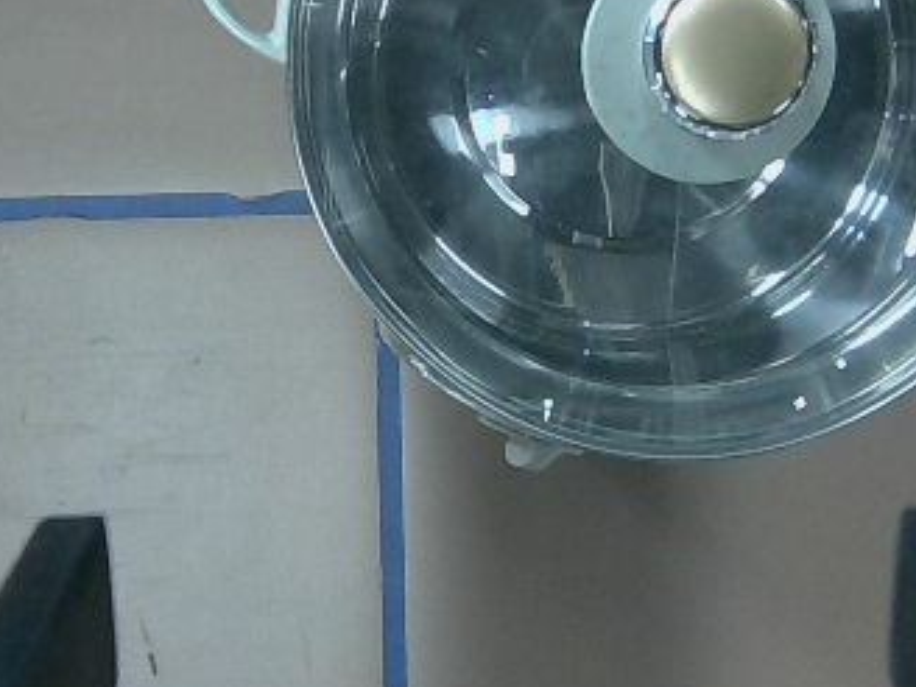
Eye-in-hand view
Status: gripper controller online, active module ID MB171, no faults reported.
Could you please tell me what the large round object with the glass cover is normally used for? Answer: Cooking food
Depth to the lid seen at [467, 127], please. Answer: Around 45.8 centimetres.
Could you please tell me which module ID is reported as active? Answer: The active module ID is MB171.
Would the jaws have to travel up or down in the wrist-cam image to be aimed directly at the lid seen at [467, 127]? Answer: Up.
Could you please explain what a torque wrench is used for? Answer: A torque wrench is used to tighten bolts or nuts to a specific torque.
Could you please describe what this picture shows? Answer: A pot with a clear glass lid and a gold-coloured knob sits on a pale surface marked with blue tape, with dark gripper fingers at the lower edges.
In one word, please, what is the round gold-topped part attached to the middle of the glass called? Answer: Knob
